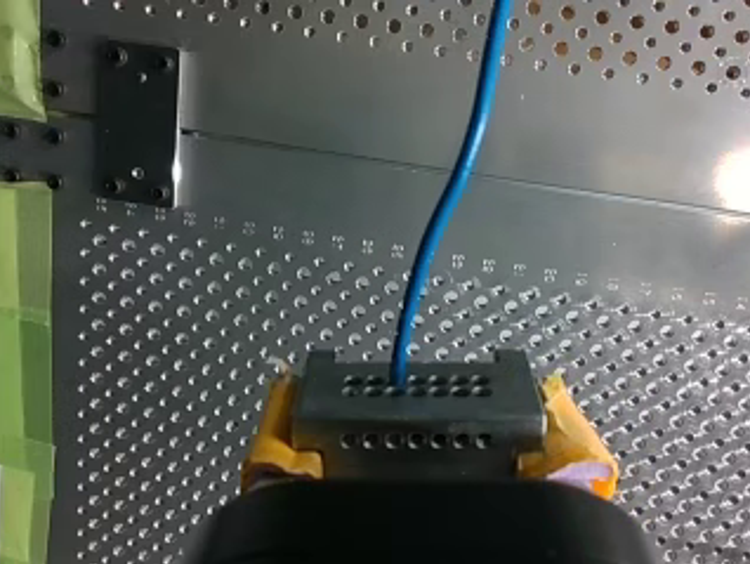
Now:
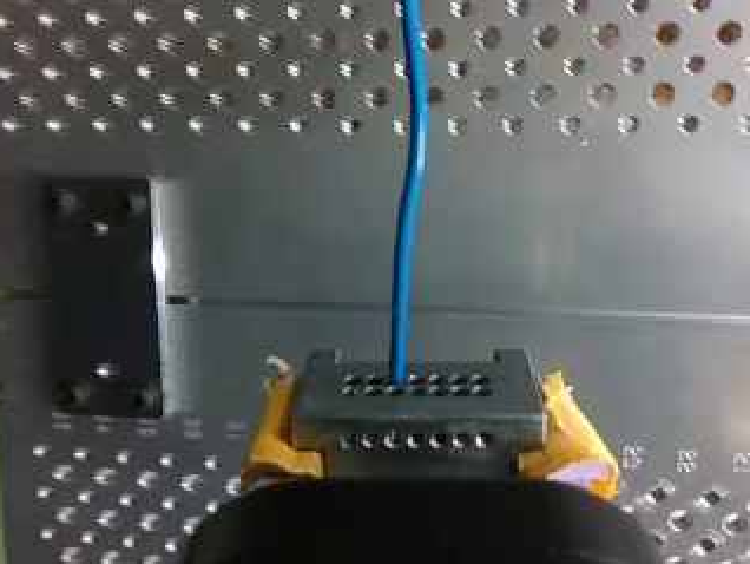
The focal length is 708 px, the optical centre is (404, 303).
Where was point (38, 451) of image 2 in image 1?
[83, 224]
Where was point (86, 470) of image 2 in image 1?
[115, 240]
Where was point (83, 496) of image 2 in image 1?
[111, 257]
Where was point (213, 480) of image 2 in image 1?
[200, 255]
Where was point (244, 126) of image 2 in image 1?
[242, 22]
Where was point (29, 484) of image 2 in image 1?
[74, 246]
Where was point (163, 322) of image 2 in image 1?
[178, 145]
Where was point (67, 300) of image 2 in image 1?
[115, 123]
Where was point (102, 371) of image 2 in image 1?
[134, 172]
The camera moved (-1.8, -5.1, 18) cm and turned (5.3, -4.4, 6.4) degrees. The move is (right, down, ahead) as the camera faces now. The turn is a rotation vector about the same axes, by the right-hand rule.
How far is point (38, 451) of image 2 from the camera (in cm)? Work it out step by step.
In image 1: (83, 224)
Lens distortion: small
Corrected for the turn = (83, 224) rotated by (-5.3, 4.4, -6.4) degrees = (145, 323)
Disparity in y = 323 − 451 = -128 px
Pixels from centre = 323 − 303 = 20 px
Depth = (focal length × move down − pixels from centre × move ahead) ÷ disparity = (708 × (-5.1) − 20 × 18) ÷ (-128) = (-3610.8 − 360) ÷ (-128) = -3970.8 ÷ (-128) = 31.0 cm
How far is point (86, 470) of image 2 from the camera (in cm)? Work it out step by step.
In image 1: (115, 240)
Lens distortion: small
Corrected for the turn = (115, 240) rotated by (-5.3, 4.4, -6.4) degrees = (176, 335)
Disparity in y = 335 − 470 = -135 px
Pixels from centre = 335 − 303 = 32 px
Depth = (focal length × move down − pixels from centre × move ahead) ÷ disparity = (708 × (-5.1) − 32 × 18) ÷ (-135) = (-3610.8 − 576) ÷ (-135) = -4186.8 ÷ (-135) = 31.0 cm
